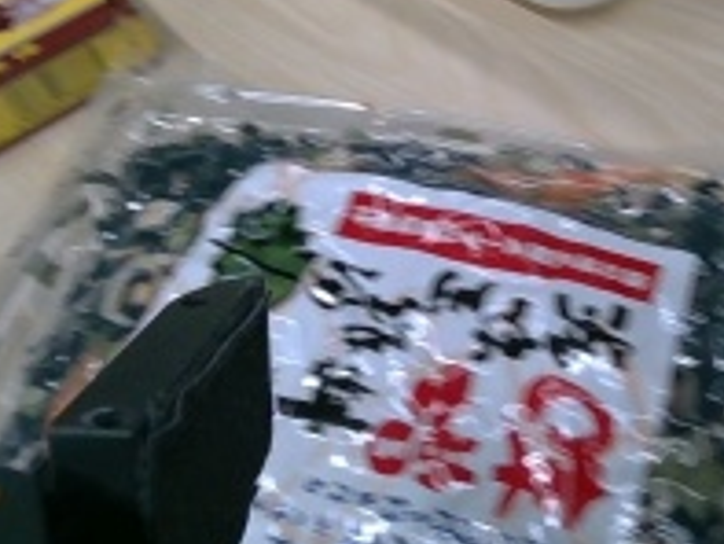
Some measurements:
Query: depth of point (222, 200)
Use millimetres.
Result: 214 millimeters.
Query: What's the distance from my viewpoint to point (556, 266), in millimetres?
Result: 179 millimeters.
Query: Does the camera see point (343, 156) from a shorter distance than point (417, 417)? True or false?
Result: False.
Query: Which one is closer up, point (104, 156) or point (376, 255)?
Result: Point (376, 255).
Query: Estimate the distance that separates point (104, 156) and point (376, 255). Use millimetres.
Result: 106 millimeters.
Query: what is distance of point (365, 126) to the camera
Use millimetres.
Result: 225 millimeters.
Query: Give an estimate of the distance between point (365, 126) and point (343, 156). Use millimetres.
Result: 16 millimeters.
